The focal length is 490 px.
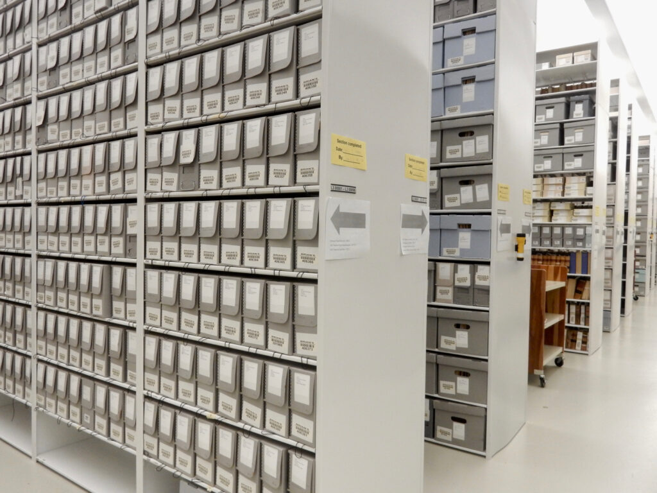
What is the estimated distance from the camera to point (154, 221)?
217 cm

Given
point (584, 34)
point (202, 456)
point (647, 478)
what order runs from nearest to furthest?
point (202, 456) → point (647, 478) → point (584, 34)

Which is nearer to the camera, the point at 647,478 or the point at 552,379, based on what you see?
the point at 647,478

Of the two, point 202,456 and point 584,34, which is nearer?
point 202,456

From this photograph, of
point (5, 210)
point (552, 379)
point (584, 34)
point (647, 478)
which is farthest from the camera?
point (584, 34)

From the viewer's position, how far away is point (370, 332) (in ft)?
5.88

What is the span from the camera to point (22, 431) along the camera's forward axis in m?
3.18

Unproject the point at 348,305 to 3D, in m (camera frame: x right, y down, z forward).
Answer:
(0.07, 0.20, 1.69)

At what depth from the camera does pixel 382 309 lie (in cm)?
185

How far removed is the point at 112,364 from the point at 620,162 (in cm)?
600

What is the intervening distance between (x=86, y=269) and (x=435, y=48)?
2.38 m

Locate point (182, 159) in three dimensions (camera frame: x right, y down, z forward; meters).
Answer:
(-0.61, -0.36, 2.06)

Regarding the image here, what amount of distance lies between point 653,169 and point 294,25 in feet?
33.7

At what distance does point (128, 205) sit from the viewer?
234 cm

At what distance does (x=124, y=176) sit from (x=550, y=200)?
4.64m

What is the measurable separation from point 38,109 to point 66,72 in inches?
12.1

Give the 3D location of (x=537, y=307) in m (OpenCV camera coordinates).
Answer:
(1.67, 0.48, 3.93)

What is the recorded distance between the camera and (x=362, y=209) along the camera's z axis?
5.66 feet

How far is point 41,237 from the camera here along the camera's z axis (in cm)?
279

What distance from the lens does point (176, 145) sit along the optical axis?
2074 mm

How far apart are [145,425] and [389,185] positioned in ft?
5.03

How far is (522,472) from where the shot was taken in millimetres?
2639
